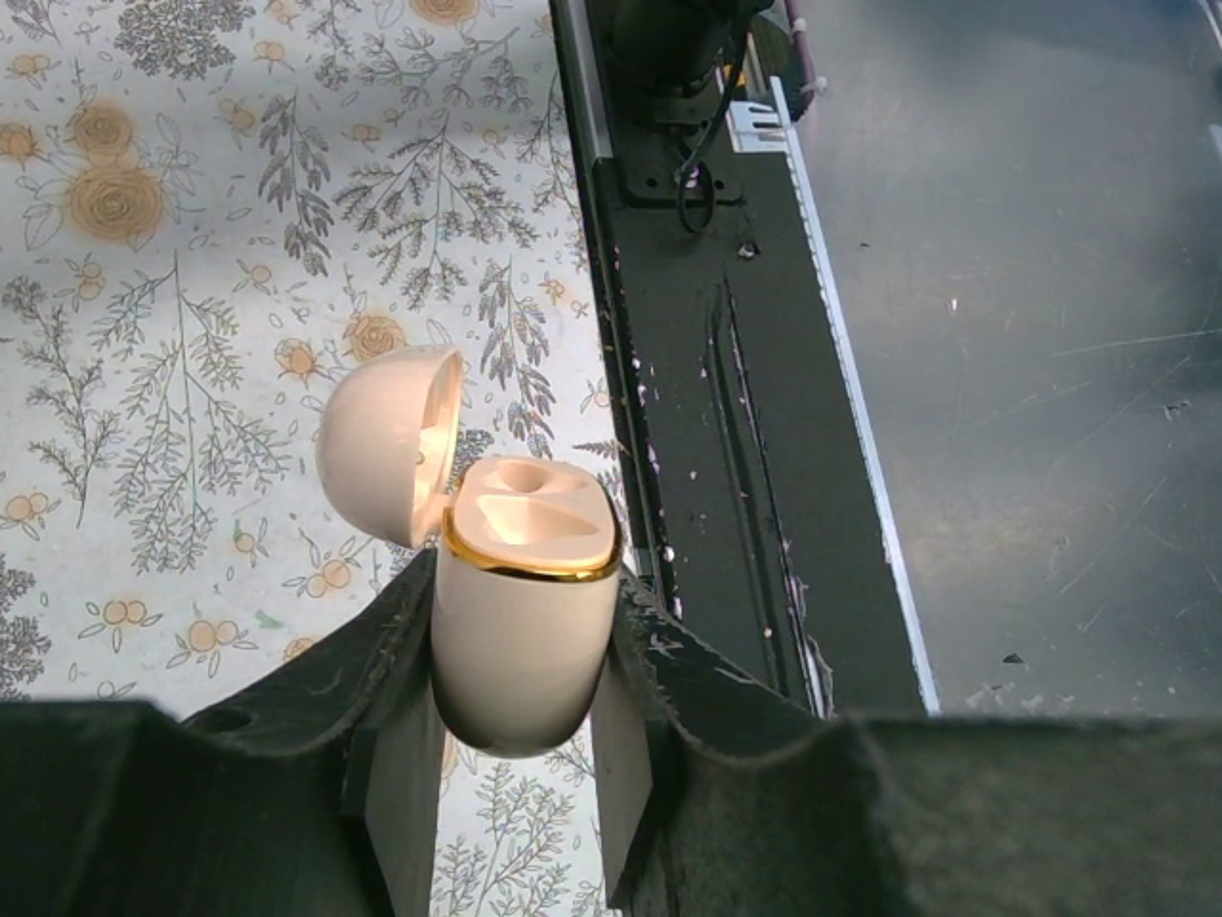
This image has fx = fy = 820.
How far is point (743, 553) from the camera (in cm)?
40.7
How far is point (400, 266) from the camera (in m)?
0.415
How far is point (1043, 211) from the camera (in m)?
0.519
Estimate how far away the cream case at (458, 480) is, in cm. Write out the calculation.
Real size ≈ 5.2 cm
Edge pixels: (391, 352), (583, 717)
Apparent size = √((583 − 391)² + (717 − 352)²) = 412 px
Distance = focal length × real size ÷ apparent size = 820 × 5.2 ÷ 412 = 10.3 cm
